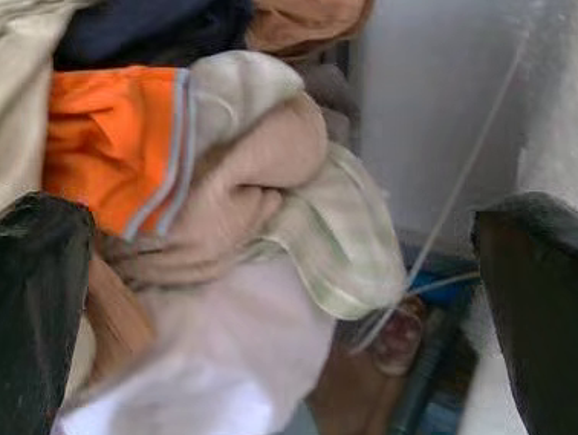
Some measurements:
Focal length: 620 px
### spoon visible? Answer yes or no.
no

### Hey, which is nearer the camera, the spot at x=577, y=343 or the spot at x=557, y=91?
the spot at x=577, y=343

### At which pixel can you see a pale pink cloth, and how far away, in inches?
x=190, y=377, 11.4 inches

